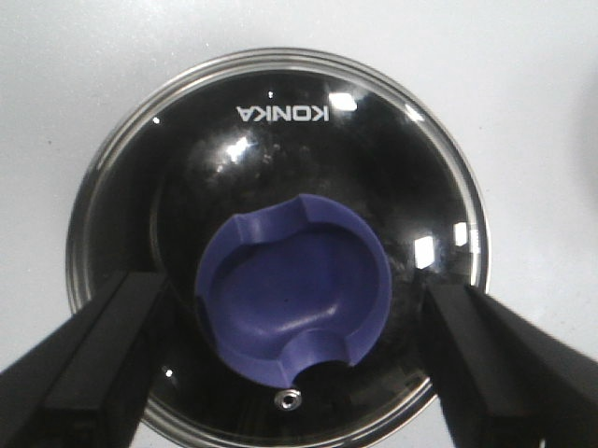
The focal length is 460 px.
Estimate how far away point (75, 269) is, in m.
0.182
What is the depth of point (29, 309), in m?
0.271
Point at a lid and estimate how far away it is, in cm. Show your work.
Pixel: (254, 130)
Edges: (67, 247), (487, 247)
Size in pixels = 487 - 67 = 420 px
Actual size ≈ 17.3 cm
Depth = focal length · actual size / size in pixels = 460 · 17.3 / 420 = 18.9 cm
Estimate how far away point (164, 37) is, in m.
0.268
